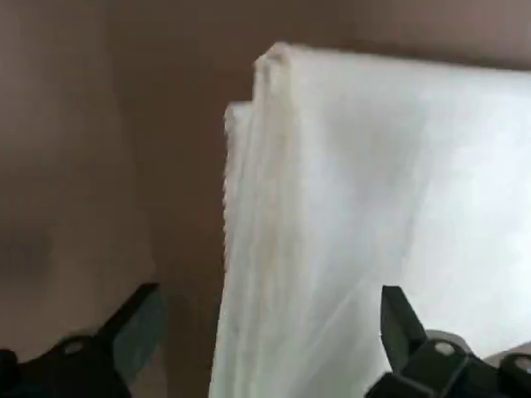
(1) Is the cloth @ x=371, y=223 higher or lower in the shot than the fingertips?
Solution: higher
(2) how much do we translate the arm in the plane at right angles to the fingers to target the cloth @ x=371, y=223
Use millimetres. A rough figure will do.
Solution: right 51 mm, then up 12 mm
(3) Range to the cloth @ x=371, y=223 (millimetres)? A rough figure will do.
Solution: 214 mm
